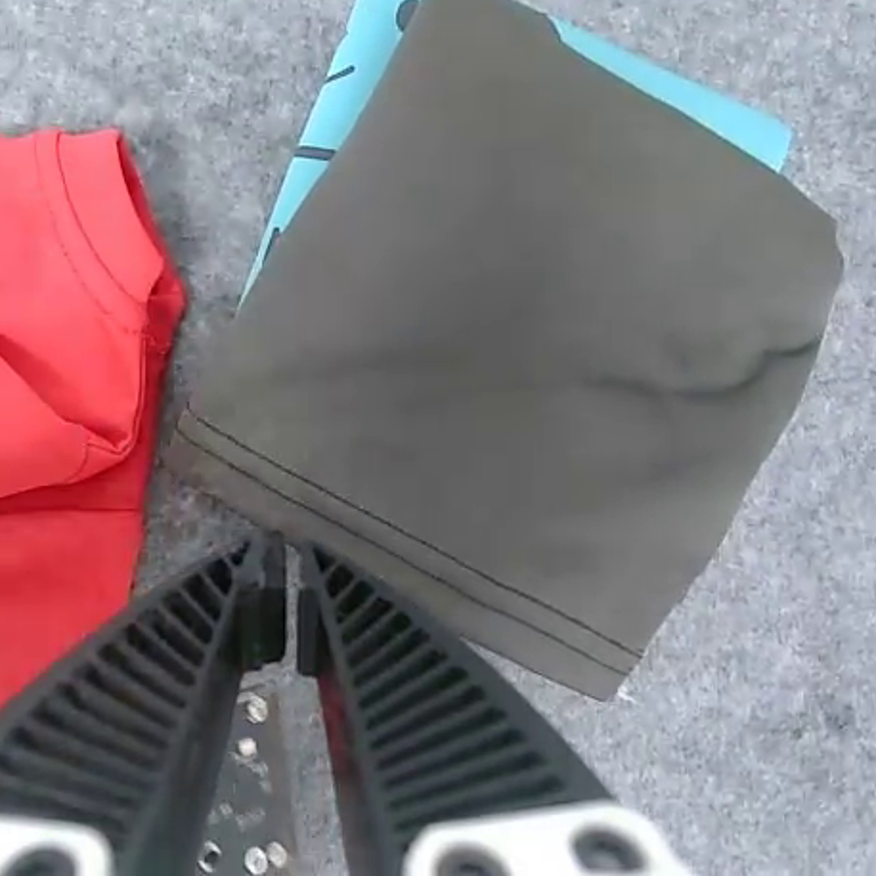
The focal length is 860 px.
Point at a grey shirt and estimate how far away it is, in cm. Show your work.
Location: (521, 379)
Edges: (270, 220), (771, 448)
Apparent span = sqrt((771 - 270)^2 + (448 - 220)^2) = 550 px
Actual span: about 16.8 cm
Depth = focal length * actual span / apparent span = 860 * 16.8 / 550 = 26.3 cm
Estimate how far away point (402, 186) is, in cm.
25.5
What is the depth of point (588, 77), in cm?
26.2
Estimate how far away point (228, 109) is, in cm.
30.2
